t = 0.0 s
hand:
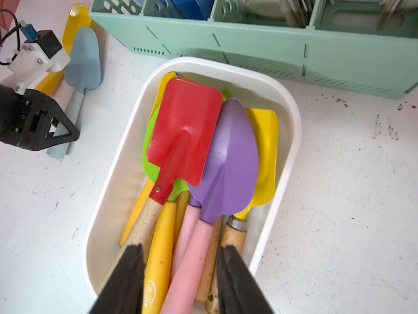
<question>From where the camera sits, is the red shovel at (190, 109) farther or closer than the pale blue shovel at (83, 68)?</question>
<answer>closer</answer>
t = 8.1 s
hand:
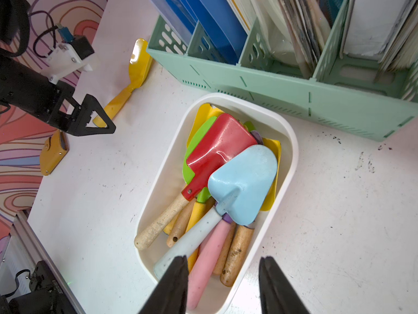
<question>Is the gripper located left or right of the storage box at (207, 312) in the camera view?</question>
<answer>right</answer>
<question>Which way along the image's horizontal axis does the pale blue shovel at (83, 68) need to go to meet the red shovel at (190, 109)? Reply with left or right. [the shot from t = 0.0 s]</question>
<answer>right</answer>
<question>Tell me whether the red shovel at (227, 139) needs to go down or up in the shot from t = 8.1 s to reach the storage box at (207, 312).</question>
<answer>down</answer>
